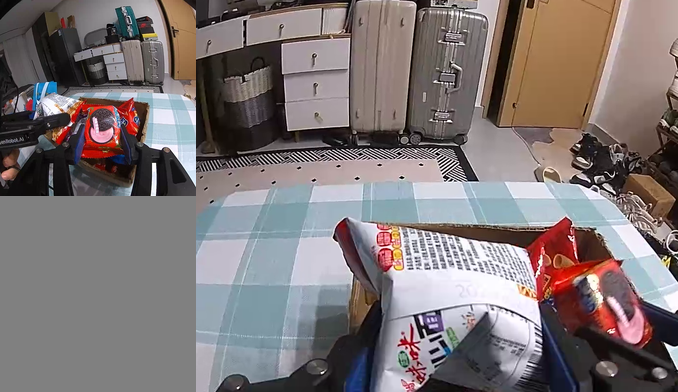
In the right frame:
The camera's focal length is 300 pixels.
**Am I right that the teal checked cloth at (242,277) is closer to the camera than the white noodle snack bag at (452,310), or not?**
no

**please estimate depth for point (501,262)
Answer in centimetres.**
Its depth is about 10.6 centimetres.

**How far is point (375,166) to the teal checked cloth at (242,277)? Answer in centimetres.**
It's about 124.9 centimetres.

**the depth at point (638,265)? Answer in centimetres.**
About 39.4 centimetres.

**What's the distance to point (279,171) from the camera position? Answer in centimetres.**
Estimated at 142.4 centimetres.

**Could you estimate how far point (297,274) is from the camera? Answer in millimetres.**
Looks like 324 millimetres.

